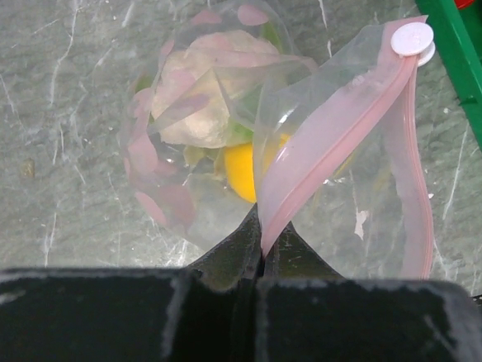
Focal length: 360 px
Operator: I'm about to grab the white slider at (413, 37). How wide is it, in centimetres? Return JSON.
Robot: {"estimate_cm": 1.6}
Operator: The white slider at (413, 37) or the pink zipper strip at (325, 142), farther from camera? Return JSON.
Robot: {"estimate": "white slider"}
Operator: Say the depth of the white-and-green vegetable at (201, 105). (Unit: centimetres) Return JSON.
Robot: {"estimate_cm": 28.0}
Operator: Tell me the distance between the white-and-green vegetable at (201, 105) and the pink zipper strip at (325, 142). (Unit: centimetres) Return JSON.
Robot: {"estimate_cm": 19.5}
